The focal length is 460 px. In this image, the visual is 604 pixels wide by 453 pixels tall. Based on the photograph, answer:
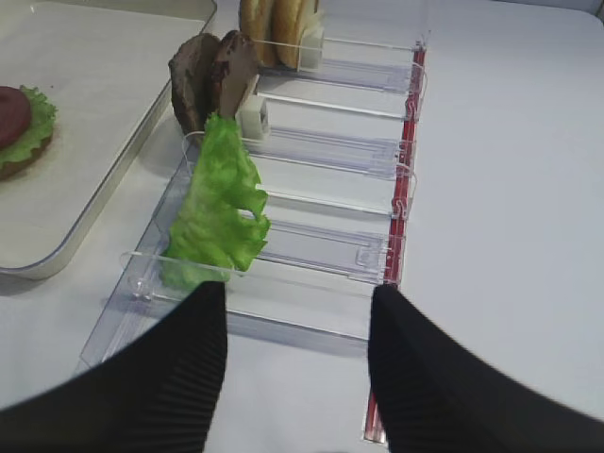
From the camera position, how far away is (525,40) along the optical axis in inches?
19.87

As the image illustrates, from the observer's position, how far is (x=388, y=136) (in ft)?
1.361

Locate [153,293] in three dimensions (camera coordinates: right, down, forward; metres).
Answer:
(-0.104, 0.056, 0.319)

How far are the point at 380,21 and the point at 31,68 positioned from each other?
375mm

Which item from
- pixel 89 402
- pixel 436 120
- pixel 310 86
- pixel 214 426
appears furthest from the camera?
pixel 310 86

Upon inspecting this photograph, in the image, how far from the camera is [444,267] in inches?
13.06

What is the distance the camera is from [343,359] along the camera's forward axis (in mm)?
291

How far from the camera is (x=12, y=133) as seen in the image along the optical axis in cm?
37.4

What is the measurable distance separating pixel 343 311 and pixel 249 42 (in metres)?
0.223

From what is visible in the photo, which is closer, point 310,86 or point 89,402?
point 89,402

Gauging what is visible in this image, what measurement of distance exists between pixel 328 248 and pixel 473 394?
273mm

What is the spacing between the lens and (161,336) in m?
0.087

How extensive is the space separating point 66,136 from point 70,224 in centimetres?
10.0

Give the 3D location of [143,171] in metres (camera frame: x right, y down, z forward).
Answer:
(-0.135, -0.035, 0.389)

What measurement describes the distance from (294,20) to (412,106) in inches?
5.31

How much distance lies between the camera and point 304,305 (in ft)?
1.029

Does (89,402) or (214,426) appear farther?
(214,426)

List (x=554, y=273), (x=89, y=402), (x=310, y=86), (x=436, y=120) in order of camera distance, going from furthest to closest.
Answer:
(x=310, y=86) → (x=436, y=120) → (x=554, y=273) → (x=89, y=402)

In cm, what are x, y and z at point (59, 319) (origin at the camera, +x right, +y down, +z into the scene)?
(-16.2, 7.1, 30.8)

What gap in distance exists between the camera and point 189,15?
20.88 inches

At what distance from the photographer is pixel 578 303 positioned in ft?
1.034

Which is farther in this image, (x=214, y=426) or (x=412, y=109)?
(x=412, y=109)

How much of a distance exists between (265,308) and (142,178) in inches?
6.28
